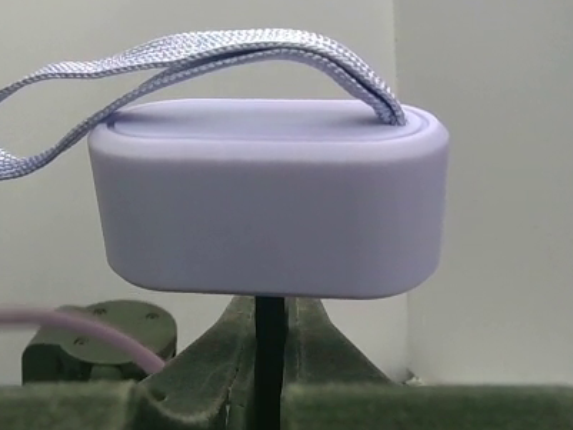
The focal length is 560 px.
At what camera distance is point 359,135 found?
0.273ft

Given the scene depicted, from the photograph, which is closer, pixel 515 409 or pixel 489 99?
pixel 515 409

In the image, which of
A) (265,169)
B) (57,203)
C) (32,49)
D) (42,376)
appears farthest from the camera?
(57,203)

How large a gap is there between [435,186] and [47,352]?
230mm

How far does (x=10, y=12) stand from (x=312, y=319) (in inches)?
24.85

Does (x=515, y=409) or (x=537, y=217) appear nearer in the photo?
(x=515, y=409)

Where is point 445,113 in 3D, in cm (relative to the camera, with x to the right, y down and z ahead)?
(21.7, -13.9, 76.0)

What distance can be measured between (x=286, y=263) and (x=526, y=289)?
687mm

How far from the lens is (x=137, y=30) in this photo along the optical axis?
2.187 feet

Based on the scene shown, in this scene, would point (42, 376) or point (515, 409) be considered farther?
point (42, 376)

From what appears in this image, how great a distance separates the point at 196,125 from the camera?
0.09 metres

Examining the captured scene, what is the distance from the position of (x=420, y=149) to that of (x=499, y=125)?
0.65 metres

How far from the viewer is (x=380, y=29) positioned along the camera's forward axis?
809mm

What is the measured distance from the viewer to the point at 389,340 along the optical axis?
98.1 cm

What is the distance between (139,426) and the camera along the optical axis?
0.04 m

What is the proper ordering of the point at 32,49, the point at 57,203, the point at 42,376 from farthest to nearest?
the point at 57,203 → the point at 32,49 → the point at 42,376

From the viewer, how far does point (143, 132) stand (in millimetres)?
87

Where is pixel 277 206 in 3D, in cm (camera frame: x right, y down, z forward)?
(-0.1, -0.1, 8.3)

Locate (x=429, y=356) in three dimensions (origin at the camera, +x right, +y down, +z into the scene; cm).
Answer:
(23.7, 23.4, 92.1)

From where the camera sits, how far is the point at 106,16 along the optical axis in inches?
25.54

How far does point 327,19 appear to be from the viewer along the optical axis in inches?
30.24
